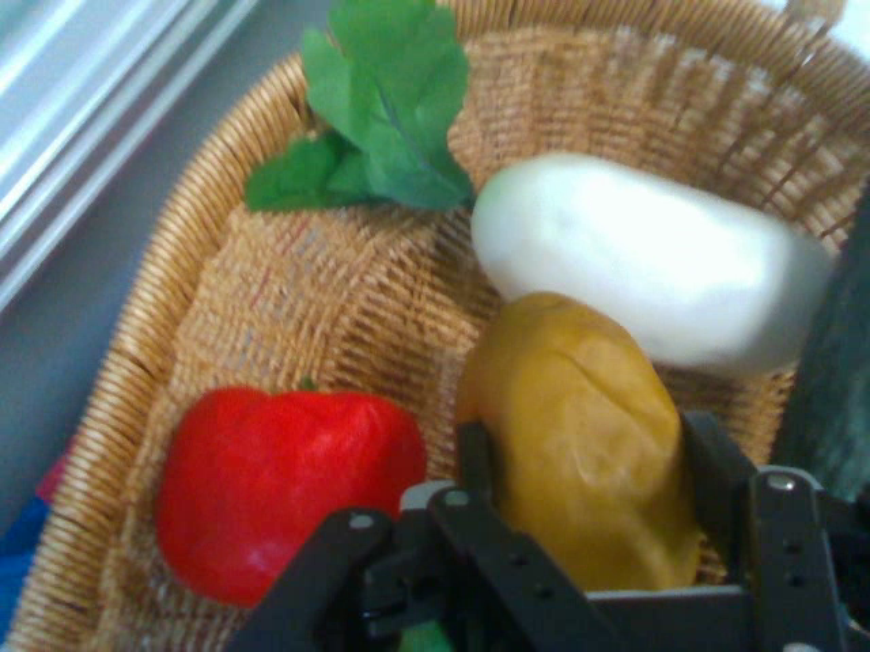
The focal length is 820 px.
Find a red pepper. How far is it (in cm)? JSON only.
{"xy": [286, 482], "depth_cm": 22.1}
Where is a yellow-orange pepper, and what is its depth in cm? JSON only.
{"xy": [583, 436], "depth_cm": 16.8}
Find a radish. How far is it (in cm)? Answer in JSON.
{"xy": [654, 258], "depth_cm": 25.6}
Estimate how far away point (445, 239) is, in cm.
31.3
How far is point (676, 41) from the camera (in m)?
0.29
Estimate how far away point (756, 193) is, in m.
0.31
